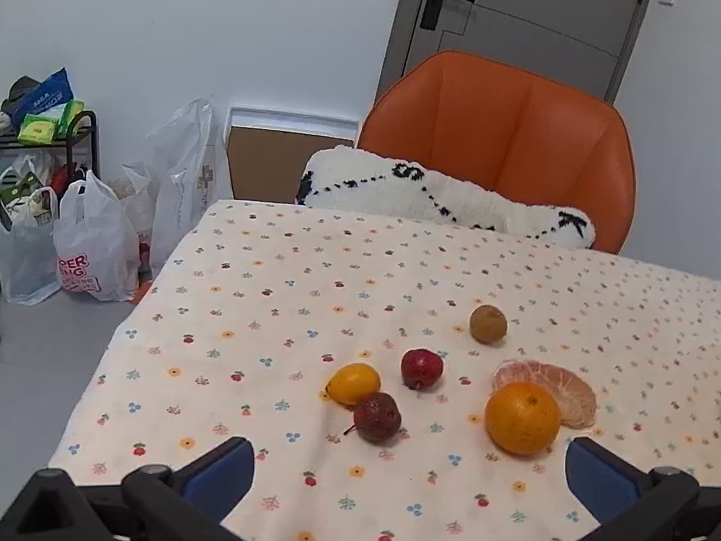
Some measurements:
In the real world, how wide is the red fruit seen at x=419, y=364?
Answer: I'd say 25 millimeters.
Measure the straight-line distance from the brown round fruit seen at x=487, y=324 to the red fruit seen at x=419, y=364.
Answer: ~75 millimeters
